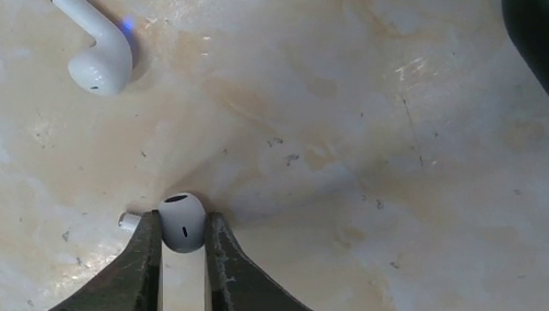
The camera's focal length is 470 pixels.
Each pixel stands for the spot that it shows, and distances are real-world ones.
Input: How far are point (328,171) and point (277,93) from each other? Round it.
Output: 3 cm
Input: How far from the camera would you say point (381,150) is? Round it.
Output: 13 cm
Input: Please report the distance between the lens and point (328,171). Round it.
Output: 14 cm
Input: I want to know how far point (26,24) is from the camera. Round it.
Output: 13 cm
Input: Could you estimate how far point (469,78) is from the camera? Round it.
Output: 12 cm
Input: Give me the depth of point (277,93). Round it.
Output: 13 cm
Input: Find the distance between point (28,145) and the camera. Round it.
Output: 15 cm
